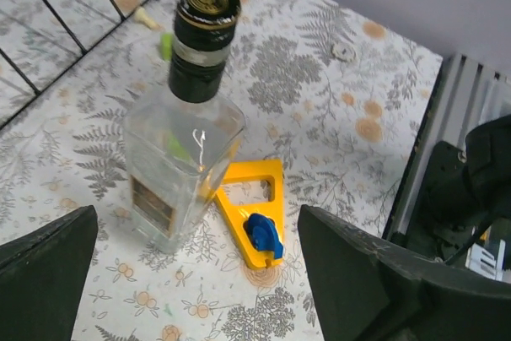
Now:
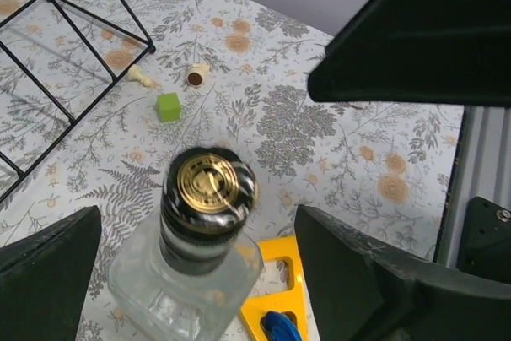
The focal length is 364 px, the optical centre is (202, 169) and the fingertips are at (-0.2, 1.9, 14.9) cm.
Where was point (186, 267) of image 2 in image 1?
[189, 90]
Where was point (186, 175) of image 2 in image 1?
out of view
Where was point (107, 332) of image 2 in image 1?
[110, 227]
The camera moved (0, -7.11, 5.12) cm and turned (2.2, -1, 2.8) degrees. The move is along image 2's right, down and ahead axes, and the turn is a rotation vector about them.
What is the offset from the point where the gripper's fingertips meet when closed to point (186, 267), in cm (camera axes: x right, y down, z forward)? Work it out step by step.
Match in image 1: (189, 90)
Lens distortion: small
Without the rotation = (189, 90) rotated by (-2.2, 1, -2.8) degrees = (192, 105)
Disparity in y = 105 - 267 = -162 px
Pixels from centre = 105 - 169 = -64 px
Depth = (focal length * move down - pixels from centre * move ahead) / disparity = (364 * (-7.11) - (-64) * 5.12) / (-162) = (-2588.04 - (-327.68)) / (-162) = -2260.36 / (-162) = 14.0 cm
Right of the camera = (x - centre x) * depth / focal length = (186 - 202) * 14.0 / 364 = -0.6 cm
Down from the camera = (y - centre y) * depth / focal length = (267 - 169) * 14.0 / 364 = 3.8 cm
From the fingertips = (right, down, depth) - fingertips = (-0.6, 3.8, 14.0) - (-0.2, 1.9, 14.9) = (-0.4, 1.9, -0.9) cm
Would the fingertips close on that exact spot? yes
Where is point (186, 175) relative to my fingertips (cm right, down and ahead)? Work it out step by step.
Match in image 1: out of view, so can't triangulate
Estimated depth ≈ 10.7 cm
Right of the camera = (x - centre x) * depth / focal length = (186 - 202) * 10.7 / 364 = -0.5 cm
Down from the camera = (y - centre y) * depth / focal length = (175 - 169) * 10.7 / 364 = 0.2 cm
From the fingertips = (right, down, depth) - fingertips = (-0.5, 0.2, 10.7) - (-0.2, 1.9, 14.9) = (-0.3, -1.7, -4.2) cm
Would the fingertips close on that exact spot? no
